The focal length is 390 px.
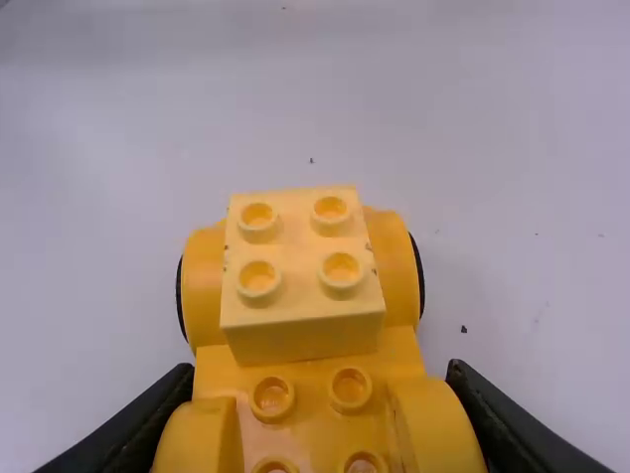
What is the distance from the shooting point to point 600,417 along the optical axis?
9.5 centimetres

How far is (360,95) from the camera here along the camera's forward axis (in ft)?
0.650

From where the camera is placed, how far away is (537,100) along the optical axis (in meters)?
0.186

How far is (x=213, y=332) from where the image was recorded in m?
0.087

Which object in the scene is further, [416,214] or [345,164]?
[345,164]

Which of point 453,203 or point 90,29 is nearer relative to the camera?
point 453,203

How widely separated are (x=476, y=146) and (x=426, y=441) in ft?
0.442

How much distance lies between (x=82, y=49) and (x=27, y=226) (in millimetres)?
163

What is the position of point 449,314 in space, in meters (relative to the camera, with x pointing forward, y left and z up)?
(0.117, -0.041, -0.024)

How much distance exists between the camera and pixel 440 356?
0.108 metres

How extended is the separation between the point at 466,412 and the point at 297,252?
0.046 meters

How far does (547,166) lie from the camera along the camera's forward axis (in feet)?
0.510

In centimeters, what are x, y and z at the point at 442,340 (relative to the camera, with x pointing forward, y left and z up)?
(11.1, -3.7, -3.0)

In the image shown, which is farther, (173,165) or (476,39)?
(476,39)

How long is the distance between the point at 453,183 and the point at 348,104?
0.071 metres

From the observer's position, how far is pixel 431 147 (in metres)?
0.168

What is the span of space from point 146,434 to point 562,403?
0.098m

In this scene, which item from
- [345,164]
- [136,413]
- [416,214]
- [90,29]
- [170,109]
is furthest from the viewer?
[90,29]

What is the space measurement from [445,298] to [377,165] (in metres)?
0.066

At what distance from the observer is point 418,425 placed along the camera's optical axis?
67mm

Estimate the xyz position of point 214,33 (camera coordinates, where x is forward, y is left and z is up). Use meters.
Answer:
(0.259, 0.067, 0.135)

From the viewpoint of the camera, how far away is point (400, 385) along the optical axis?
7.6 centimetres

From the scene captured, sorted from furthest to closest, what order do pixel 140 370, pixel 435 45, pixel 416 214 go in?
pixel 435 45 → pixel 416 214 → pixel 140 370
